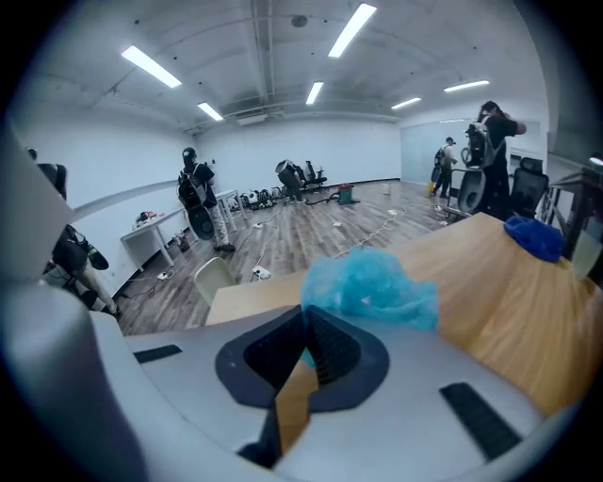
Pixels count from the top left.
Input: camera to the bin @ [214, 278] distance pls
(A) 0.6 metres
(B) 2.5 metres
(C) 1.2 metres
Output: (A)
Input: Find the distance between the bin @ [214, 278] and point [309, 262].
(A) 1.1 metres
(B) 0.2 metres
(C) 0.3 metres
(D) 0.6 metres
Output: (A)
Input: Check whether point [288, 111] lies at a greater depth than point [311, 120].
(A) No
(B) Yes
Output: (A)
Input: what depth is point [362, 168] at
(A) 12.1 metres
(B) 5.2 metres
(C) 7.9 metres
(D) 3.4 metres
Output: (B)
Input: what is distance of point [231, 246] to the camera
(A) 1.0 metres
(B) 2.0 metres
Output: (B)
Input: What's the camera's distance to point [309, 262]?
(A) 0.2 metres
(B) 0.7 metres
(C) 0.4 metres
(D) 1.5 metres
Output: (D)
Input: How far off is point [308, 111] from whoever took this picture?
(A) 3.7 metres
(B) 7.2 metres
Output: (A)
